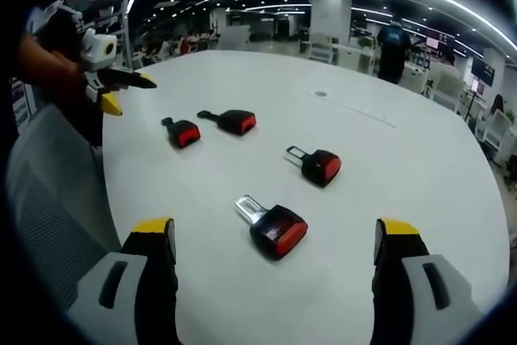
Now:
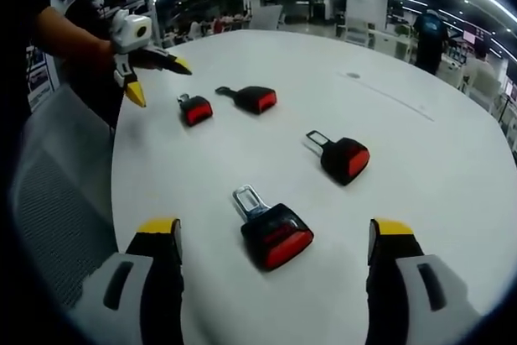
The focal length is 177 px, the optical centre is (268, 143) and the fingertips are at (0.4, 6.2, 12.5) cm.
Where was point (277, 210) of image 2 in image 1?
[276, 210]
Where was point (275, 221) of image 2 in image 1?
[276, 218]
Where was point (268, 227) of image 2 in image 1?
[271, 224]
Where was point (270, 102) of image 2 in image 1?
[250, 124]
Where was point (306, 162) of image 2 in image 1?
[288, 172]
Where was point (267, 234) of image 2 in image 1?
[272, 229]
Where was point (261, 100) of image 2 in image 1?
[243, 122]
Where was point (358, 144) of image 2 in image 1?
[330, 154]
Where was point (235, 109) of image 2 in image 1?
[219, 131]
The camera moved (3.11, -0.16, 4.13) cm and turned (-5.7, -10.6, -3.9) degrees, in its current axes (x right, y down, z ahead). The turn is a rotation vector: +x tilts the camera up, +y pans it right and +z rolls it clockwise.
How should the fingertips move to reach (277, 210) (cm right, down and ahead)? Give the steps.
In image 1: (276, 210)
Lens distortion: small
Corrected for the turn = (276, 210) rotated by (5.7, 10.6, 3.9) degrees = (305, 193)
Parallax in x = 305 − 277 = 28 px
Pixels from centre = 305 − 268 = 37 px
Depth = (focal length × move right − pixels from centre × move ahead) ÷ parallax = (177 × 3.11 − 37 × 4.13) ÷ 28 = (550.47 − 152.81) ÷ 28 = 397.66 ÷ 28 = 14.2 cm
Right of the camera ≈ 0.8 cm
Down from the camera ≈ 5.6 cm
Offset = (right, down, depth) − fingertips = (0.8, 5.6, 14.2) − (0.4, 6.2, 12.5) = (0.4, -0.6, 1.7) cm
Would the fingertips close on that exact spot? no
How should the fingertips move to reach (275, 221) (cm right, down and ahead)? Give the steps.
In image 1: (276, 218)
Lens distortion: small
Corrected for the turn = (276, 218) rotated by (5.7, 10.6, 3.9) degrees = (304, 201)
Parallax in x = 304 − 275 = 29 px
Pixels from centre = 304 − 268 = 36 px
Depth = (focal length × move right − pixels from centre × move ahead) ÷ parallax = (177 × 3.11 − 36 × 4.13) ÷ 29 = (550.47 − 148.68) ÷ 29 = 401.79 ÷ 29 = 13.9 cm
Right of the camera ≈ 0.6 cm
Down from the camera ≈ 6.4 cm
Offset = (right, down, depth) − fingertips = (0.6, 6.4, 13.9) − (0.4, 6.2, 12.5) = (0.2, 0.2, 1.4) cm
Would the fingertips close on that exact spot? maybe
